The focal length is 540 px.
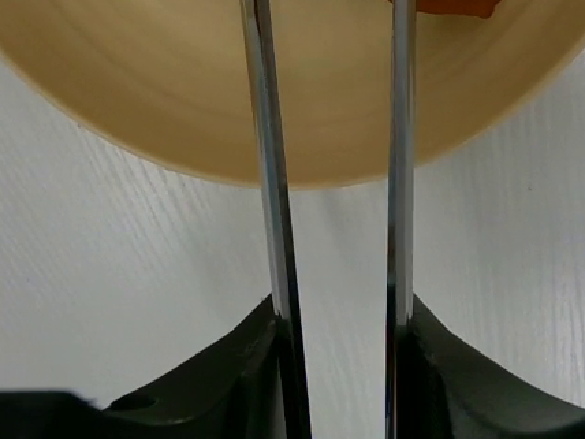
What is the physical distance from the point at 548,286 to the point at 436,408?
148 millimetres

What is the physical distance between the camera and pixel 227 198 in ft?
0.67

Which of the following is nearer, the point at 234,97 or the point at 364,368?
the point at 234,97

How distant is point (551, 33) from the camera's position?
150mm

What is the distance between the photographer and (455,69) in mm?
161

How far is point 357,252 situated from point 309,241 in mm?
19

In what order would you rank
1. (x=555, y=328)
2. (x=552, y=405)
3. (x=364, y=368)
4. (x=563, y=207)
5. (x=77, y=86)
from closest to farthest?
(x=552, y=405) → (x=77, y=86) → (x=563, y=207) → (x=555, y=328) → (x=364, y=368)

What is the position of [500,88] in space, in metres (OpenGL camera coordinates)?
(0.062, 0.039, -0.156)

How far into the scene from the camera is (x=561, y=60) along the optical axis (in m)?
0.14

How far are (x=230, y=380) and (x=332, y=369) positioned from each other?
163mm

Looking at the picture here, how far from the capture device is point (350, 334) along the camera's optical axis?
0.751ft

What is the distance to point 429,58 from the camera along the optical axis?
0.532 feet

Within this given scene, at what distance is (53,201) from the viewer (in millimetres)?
212

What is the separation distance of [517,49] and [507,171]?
0.150 ft

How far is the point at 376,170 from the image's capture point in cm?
16.6

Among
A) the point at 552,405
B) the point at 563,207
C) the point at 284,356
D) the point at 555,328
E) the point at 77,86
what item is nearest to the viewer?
the point at 552,405

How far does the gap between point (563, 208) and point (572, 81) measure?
47 millimetres

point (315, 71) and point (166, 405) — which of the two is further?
point (315, 71)

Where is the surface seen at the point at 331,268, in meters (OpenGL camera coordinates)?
(0.016, -0.020, -0.213)

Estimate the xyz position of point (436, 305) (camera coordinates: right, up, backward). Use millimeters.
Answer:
(60, -36, -217)

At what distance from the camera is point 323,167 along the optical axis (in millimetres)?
172

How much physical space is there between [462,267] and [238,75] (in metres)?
0.11

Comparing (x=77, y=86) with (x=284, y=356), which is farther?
(x=77, y=86)
